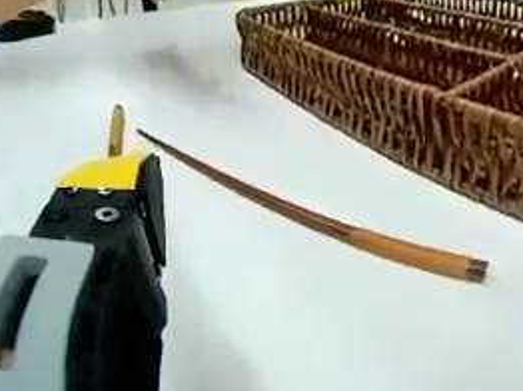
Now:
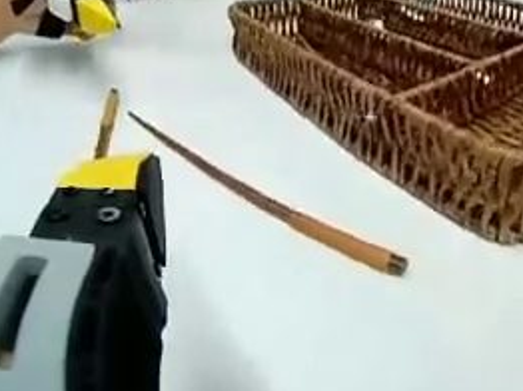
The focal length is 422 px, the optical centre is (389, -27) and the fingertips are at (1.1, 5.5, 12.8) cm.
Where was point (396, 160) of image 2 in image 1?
[450, 161]
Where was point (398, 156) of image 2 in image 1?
[452, 157]
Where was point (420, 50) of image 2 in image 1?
[449, 50]
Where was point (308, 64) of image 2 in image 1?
[339, 68]
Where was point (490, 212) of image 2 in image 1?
out of view
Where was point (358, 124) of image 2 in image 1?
[402, 127]
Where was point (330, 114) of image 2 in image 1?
[366, 118]
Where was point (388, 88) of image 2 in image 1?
[436, 86]
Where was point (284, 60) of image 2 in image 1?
[307, 66]
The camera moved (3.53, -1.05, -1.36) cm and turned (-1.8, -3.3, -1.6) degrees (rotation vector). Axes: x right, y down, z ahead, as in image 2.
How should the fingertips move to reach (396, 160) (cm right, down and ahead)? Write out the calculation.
Match in image 1: (450, 161)
Lens distortion: large, but it mostly cancels out here
With the camera's turn undone = (450, 161) rotated by (1.8, 3.3, 1.6) degrees = (469, 149)
Parallax in x = 469 - 396 = 73 px
Pixels from centre = 469 - 389 = 80 px
Depth = (focal length * move right - pixels from centre * move ahead) / parallax = (422 * 3.53 - 80 * (-1.36)) / 73 = (1489.66 - (-108.8)) / 73 = 1598.46 / 73 = 21.9 cm
Right of the camera ≈ 0.4 cm
Down from the camera ≈ 10.5 cm
From the fingertips = (right, down, depth) - fingertips = (0.4, 10.5, 21.9) - (1.1, 5.5, 12.8) = (-0.7, 5.0, 9.1) cm
Between the fingers? no
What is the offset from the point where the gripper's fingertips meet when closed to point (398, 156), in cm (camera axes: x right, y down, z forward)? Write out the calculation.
Match in image 1: (452, 157)
Lens distortion: large, but it mostly cancels out here
With the camera's turn undone = (452, 157) rotated by (1.8, 3.3, 1.6) degrees = (471, 145)
Parallax in x = 471 - 398 = 73 px
Pixels from centre = 471 - 389 = 82 px
Depth = (focal length * move right - pixels from centre * move ahead) / parallax = (422 * 3.53 - 82 * (-1.36)) / 73 = (1489.66 - (-111.52)) / 73 = 1601.18 / 73 = 21.9 cm
Right of the camera ≈ 0.5 cm
Down from the camera ≈ 10.2 cm
From the fingertips = (right, down, depth) - fingertips = (0.5, 10.2, 21.9) - (1.1, 5.5, 12.8) = (-0.6, 4.7, 9.1) cm
Between the fingers? no
